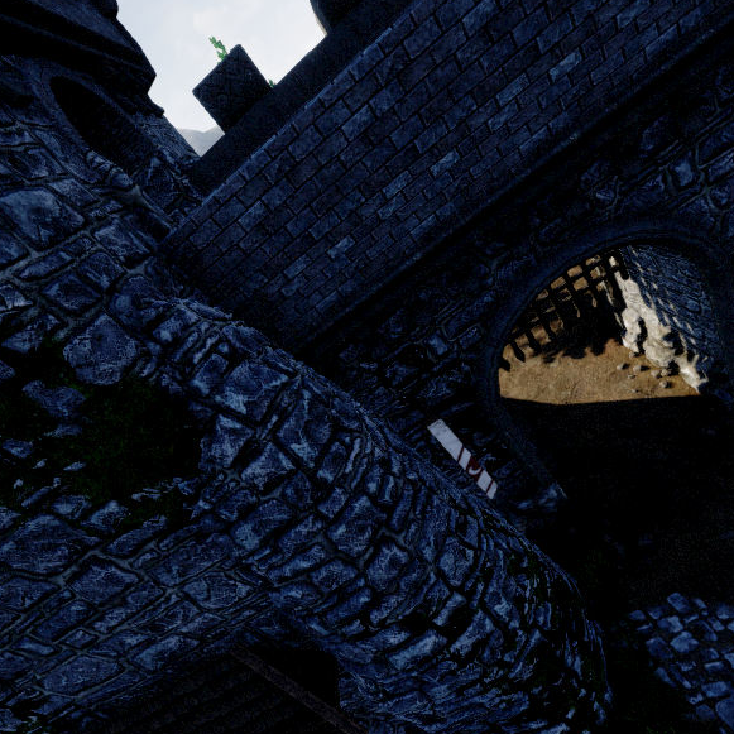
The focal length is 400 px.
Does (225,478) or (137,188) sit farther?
(137,188)

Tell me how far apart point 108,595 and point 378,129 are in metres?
7.12

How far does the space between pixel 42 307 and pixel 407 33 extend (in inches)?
200

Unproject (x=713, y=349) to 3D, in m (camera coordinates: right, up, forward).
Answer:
(8.26, 0.42, 9.92)

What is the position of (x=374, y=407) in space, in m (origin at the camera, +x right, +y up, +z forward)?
(0.15, -0.85, 8.41)

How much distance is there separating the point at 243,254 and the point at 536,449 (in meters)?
10.5

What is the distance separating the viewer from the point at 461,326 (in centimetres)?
774

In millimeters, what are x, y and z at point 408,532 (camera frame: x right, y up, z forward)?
(563, -2258, 5523)

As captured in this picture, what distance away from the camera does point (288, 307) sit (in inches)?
256

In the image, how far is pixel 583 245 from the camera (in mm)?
7086

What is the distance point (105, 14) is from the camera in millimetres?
9281

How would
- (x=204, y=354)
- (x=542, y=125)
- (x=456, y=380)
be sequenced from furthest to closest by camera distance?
(x=456, y=380), (x=542, y=125), (x=204, y=354)

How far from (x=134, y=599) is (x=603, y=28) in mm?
9621

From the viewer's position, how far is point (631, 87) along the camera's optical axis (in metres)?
5.67

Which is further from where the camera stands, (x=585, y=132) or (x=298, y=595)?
(x=585, y=132)

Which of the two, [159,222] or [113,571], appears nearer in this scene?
[113,571]

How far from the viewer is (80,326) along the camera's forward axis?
3622mm

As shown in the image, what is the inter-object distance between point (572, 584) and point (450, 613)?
15.3 ft

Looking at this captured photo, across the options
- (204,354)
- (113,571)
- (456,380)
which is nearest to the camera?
(204,354)

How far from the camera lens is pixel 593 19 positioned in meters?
5.20

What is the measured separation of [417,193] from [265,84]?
5.07m

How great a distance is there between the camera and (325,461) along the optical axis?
15.7 ft

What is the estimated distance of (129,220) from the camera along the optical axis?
5.48 m
